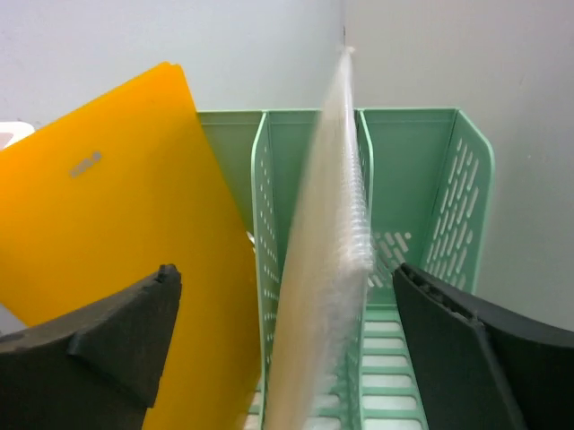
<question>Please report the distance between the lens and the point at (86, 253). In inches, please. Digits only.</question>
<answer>7.5</answer>
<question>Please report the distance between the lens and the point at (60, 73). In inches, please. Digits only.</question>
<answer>17.2</answer>
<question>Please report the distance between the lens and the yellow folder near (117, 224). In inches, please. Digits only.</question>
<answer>8.3</answer>
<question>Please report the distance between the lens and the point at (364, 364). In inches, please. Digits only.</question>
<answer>15.6</answer>
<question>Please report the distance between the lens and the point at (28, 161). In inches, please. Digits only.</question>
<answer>6.5</answer>
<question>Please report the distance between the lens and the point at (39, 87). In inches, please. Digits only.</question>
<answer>17.3</answer>
